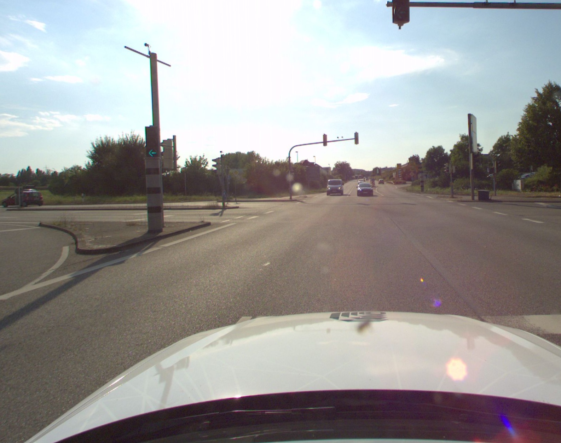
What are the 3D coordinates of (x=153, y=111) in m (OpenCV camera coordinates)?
(-4.39, -3.92, 13.18)

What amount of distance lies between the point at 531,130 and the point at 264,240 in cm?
2755

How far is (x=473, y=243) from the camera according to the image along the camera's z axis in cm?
781

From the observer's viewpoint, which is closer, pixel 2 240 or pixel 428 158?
pixel 2 240

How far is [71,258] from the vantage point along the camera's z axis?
29.5ft

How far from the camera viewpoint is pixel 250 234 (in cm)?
1132

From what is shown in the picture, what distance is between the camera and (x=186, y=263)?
24.8 ft

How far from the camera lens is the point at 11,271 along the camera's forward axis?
7.91 metres

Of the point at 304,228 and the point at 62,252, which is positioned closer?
the point at 62,252

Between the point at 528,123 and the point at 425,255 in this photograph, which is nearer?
the point at 425,255

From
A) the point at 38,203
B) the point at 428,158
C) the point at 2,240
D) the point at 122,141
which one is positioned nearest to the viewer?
the point at 2,240

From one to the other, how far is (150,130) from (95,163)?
54594mm

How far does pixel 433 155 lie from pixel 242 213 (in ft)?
191

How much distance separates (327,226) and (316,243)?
11.3ft

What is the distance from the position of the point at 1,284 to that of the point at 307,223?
8.88 metres

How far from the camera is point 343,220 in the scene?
1441 cm

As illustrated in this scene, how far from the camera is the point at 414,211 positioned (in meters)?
17.1

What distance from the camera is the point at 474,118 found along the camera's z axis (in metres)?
22.4

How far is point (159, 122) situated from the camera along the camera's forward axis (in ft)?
43.9

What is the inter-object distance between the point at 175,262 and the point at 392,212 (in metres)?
12.2

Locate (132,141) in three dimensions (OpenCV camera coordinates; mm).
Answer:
(-20554, -11582, 54086)

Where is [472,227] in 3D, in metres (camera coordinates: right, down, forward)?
(6.35, 0.25, 10.41)

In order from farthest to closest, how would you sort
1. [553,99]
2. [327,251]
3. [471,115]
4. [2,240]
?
[553,99] → [471,115] → [2,240] → [327,251]
